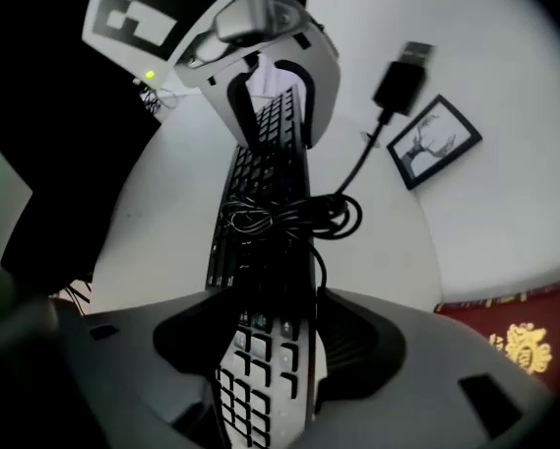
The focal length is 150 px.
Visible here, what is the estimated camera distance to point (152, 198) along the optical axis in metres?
0.167

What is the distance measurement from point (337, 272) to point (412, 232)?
198 millimetres

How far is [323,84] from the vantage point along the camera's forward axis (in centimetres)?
8.3

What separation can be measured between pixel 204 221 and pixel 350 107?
2.017ft

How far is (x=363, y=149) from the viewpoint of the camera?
12.01 inches

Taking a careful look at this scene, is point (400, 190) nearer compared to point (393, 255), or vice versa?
point (393, 255)

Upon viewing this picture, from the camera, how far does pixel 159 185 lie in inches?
6.96

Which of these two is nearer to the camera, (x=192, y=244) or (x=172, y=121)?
(x=192, y=244)

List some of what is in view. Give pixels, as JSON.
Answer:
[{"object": "USB plug", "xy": [404, 72]}, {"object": "keyboard", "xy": [258, 362]}]

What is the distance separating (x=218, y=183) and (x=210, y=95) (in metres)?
0.118

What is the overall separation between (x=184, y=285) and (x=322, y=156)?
0.295m

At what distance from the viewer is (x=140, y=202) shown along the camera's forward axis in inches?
6.35

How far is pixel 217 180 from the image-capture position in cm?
19.7

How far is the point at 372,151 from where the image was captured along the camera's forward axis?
1.028 ft

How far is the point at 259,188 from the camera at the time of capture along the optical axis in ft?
0.384

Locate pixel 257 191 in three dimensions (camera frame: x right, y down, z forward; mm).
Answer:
(-18, -27, 117)

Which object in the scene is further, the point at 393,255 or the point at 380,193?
the point at 380,193

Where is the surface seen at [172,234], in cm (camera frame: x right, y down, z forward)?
(-13.0, 1.4, 15.7)
